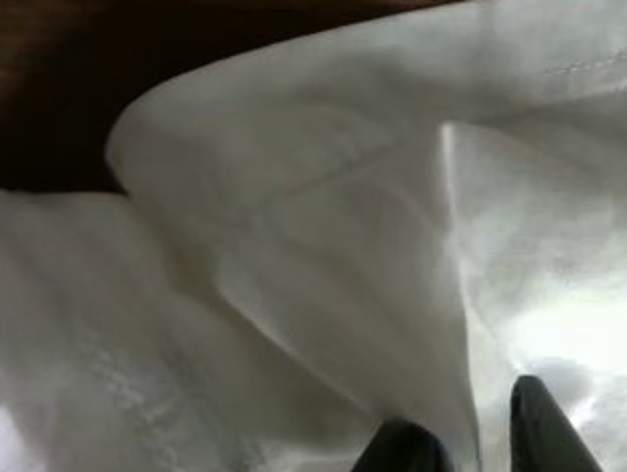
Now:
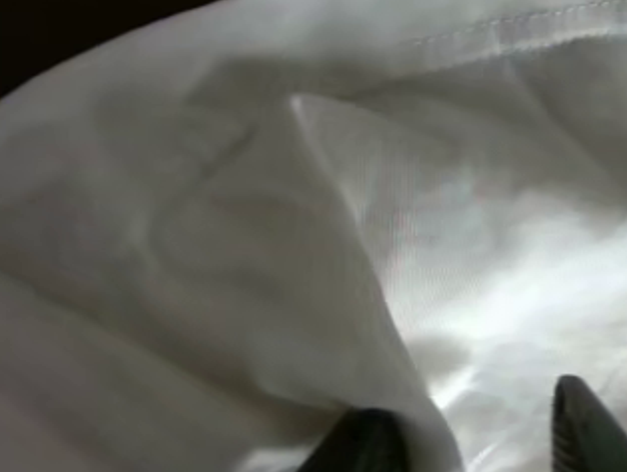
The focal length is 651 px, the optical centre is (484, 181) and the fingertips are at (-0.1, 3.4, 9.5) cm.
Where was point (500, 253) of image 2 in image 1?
out of view
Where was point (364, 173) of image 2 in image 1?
[511, 196]
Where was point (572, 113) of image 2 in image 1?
out of view
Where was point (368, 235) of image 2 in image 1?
[506, 255]
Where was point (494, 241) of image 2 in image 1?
out of view
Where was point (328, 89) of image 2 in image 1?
[474, 113]
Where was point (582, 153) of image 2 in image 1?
out of view
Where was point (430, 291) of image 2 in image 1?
[560, 316]
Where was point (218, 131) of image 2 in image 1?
[367, 137]
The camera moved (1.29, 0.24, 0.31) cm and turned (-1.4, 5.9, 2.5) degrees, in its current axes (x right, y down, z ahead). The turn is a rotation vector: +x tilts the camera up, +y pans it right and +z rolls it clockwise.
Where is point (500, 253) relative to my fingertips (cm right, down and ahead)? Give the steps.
Same point in image 1: out of view, so can't triangulate
Depth by eye ≈ 11.3 cm
Right of the camera = (x − centre x) × depth / focal length = (500 − 484) × 11.3 / 651 = 0.3 cm
Down from the camera = (y − centre y) × depth / focal length = (253 − 181) × 11.3 / 651 = 1.2 cm
Offset = (right, down, depth) − fingertips = (0.3, 1.2, 11.3) − (-0.1, 3.4, 9.5) = (0.4, -2.2, 1.8) cm
Would the fingertips close on that exact spot? no
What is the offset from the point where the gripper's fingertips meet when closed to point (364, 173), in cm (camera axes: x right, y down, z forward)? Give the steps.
Same point in image 1: (511, 196)
Lens distortion: small
With the camera's turn undone = (511, 196) rotated by (1.4, -5.9, -2.5) degrees = (444, 180)
Disparity in x = 444 − 364 = 80 px
Pixels from centre = 444 − 484 = -40 px
Depth = (focal length × move right − pixels from centre × move ahead) / disparity = (651 × 1.29 − (-40) × 0.31) / 80 = (839.79 − (-12.4)) / 80 = 852.19 / 80 = 10.7 cm
Right of the camera = (x − centre x) × depth / focal length = (364 − 484) × 10.7 / 651 = -2.0 cm
Down from the camera = (y − centre y) × depth / focal length = (173 − 181) × 10.7 / 651 = -0.1 cm
Offset = (right, down, depth) − fingertips = (-2.0, -0.1, 10.7) − (-0.1, 3.4, 9.5) = (-1.9, -3.5, 1.2) cm
Would the fingertips close on that exact spot? no
